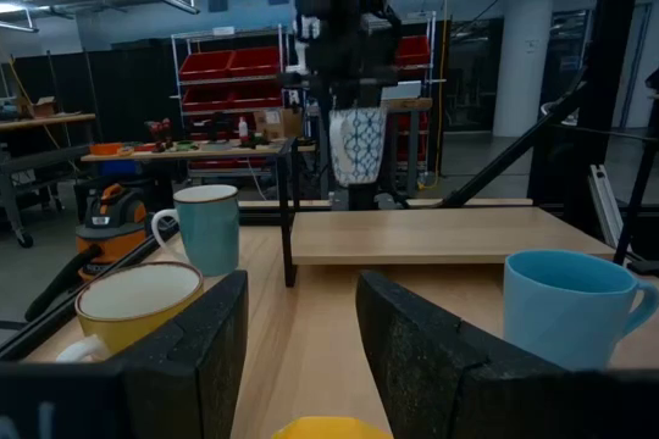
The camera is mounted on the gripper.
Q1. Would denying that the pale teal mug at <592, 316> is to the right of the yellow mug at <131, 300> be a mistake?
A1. yes

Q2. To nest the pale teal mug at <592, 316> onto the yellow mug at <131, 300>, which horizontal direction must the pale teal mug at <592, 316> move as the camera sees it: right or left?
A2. left

